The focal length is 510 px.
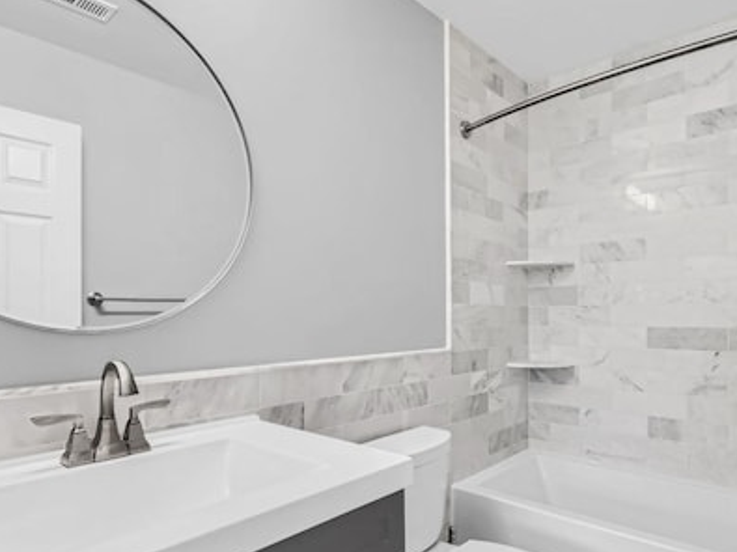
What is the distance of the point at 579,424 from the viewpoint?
2424 millimetres

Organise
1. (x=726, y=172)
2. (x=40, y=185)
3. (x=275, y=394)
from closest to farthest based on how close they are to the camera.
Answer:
(x=40, y=185), (x=275, y=394), (x=726, y=172)

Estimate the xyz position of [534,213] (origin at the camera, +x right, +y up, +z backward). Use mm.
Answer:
(888, 323, -2682)

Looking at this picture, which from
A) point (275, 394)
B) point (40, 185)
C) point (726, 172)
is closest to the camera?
point (40, 185)

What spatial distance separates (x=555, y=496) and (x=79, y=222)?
2294mm

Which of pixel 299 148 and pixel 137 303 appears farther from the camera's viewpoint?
pixel 299 148

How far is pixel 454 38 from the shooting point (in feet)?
7.51

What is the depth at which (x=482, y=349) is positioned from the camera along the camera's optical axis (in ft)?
7.57

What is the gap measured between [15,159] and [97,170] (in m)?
0.15

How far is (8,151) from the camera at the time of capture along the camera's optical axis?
1.09 m

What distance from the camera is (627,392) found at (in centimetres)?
230

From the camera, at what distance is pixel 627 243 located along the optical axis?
7.72ft

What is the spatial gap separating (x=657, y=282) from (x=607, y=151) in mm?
682

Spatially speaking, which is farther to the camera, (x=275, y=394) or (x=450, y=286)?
(x=450, y=286)

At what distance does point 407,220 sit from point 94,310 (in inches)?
45.6

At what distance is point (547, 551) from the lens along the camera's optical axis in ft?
5.81

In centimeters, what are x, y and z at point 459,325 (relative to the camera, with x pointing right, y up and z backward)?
(40, -22, -218)

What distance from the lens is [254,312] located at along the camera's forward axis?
146 centimetres

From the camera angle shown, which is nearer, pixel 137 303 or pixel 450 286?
pixel 137 303

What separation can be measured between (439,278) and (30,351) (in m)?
1.45

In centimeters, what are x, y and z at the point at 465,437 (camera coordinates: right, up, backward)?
(43, -72, -216)

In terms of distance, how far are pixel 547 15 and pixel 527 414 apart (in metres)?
1.87

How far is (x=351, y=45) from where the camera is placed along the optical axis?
72.5 inches
